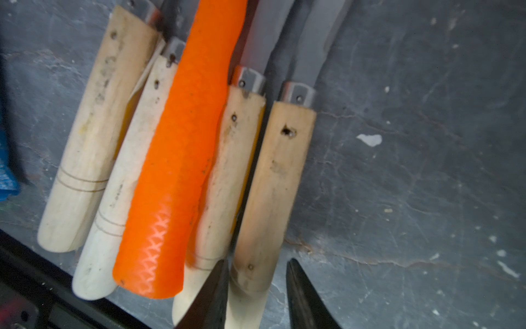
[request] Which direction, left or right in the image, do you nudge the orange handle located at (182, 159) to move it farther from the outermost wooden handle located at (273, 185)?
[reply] left
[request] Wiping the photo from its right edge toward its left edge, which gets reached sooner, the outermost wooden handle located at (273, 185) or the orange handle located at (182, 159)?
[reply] the outermost wooden handle
